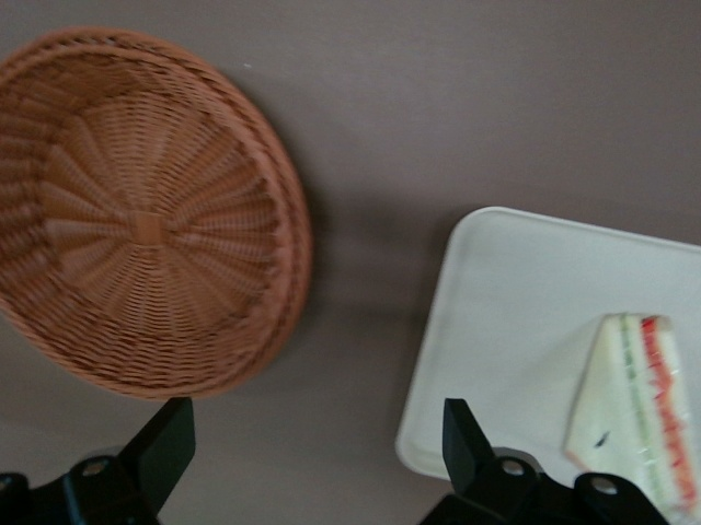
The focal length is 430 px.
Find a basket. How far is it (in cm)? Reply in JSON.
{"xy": [157, 237], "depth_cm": 37.1}
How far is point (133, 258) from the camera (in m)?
0.38
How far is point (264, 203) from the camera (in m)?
0.35
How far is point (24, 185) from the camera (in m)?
0.36
